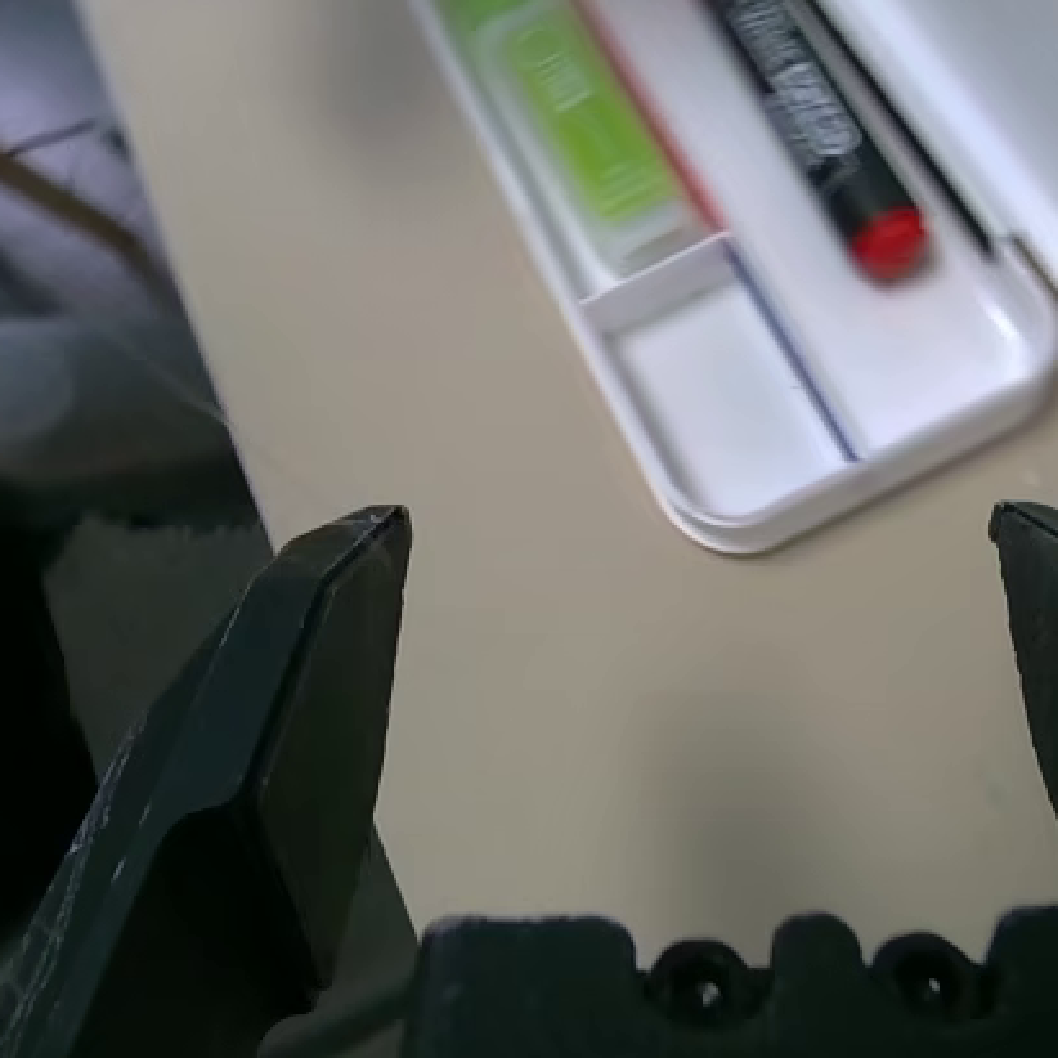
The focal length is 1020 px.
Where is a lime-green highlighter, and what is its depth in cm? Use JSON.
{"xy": [593, 150], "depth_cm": 23.2}
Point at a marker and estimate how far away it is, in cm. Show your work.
Pixel: (879, 220)
Edges: (763, 94), (818, 59)
Size in pixels = sqrt((818 - 763)^2 + (94 - 59)^2) = 65 px
Real size ≈ 1.4 cm
Distance = focal length * real size / size in pixels = 1020 * 1.4 / 65 = 22.0 cm
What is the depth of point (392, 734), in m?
0.213
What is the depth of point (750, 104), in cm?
24.4
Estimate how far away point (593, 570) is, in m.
0.217
